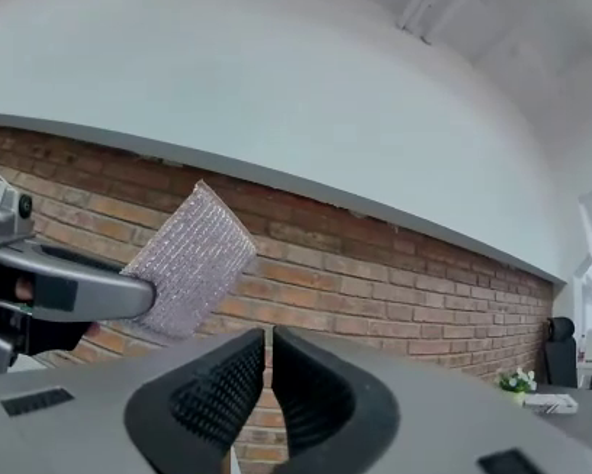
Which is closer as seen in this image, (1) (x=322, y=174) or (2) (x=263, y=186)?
(1) (x=322, y=174)

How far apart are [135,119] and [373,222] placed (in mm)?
851

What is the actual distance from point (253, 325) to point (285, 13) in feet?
4.721

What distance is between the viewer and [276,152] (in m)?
0.576

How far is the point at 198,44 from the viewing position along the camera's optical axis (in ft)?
1.964

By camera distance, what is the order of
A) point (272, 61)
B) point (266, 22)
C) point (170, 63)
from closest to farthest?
point (170, 63) < point (272, 61) < point (266, 22)

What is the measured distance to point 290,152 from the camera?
591mm

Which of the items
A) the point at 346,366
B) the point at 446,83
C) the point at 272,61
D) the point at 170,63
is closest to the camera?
the point at 346,366

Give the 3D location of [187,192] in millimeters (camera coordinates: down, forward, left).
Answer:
(-135, 609, 328)

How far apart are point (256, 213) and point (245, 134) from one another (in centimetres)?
24.0

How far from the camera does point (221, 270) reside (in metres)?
0.167

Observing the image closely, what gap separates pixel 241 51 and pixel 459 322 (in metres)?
1.427

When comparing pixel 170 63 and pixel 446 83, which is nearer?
pixel 170 63

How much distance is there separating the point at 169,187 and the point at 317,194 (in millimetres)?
451

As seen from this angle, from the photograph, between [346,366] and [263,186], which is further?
[263,186]

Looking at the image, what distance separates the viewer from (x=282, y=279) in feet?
2.097

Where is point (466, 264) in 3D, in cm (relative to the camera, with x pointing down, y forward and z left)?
(14.3, 94.3, -82.2)

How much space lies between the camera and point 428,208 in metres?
0.719

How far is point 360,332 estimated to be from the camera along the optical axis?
0.680 m

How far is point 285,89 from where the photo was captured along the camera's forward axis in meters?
0.655

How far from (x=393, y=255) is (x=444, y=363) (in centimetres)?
51.0

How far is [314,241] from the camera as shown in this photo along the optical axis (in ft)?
2.308

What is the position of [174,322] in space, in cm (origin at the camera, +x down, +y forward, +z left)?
(6.5, 14.3, 8.7)
